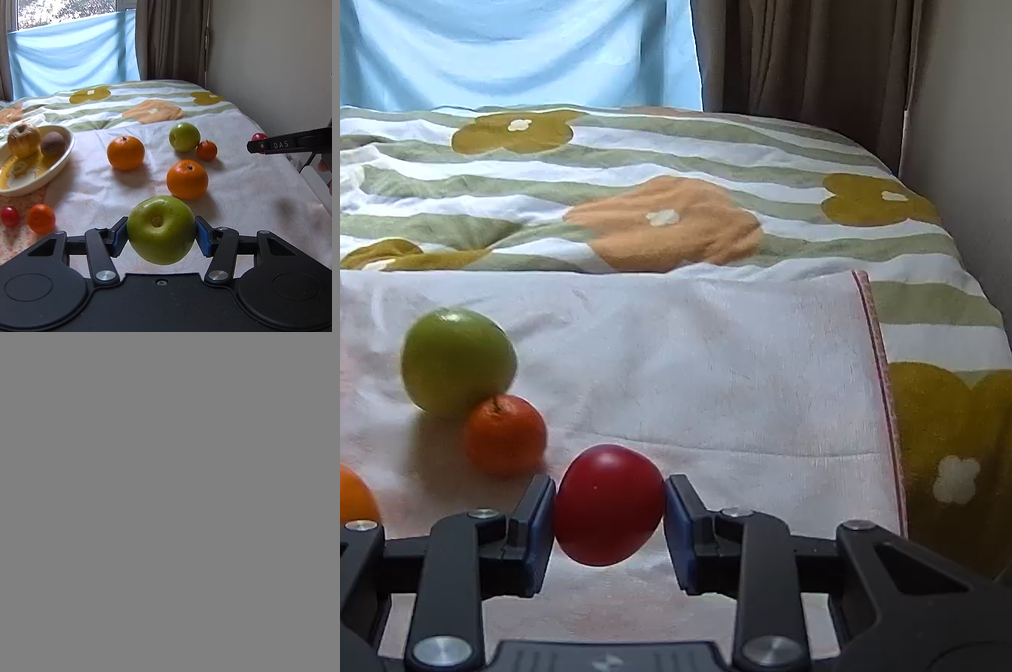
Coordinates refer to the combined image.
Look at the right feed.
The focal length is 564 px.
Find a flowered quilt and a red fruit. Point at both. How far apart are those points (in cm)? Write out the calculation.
Flowered quilt: at (523, 195), depth ≈ 87.2 cm
Red fruit: at (610, 503), depth ≈ 13.4 cm
Difference in the image plane ≈ 32.1 cm
Depth difference = 87.2 − 13.4 = 73.8 cm
Straight-line distance = √(difference in the image plane² + depth difference²) = √(32.1² + 73.8²) = 80.5 cm
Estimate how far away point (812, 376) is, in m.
0.278
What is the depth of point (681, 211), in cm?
80.9
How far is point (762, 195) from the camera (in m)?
0.875
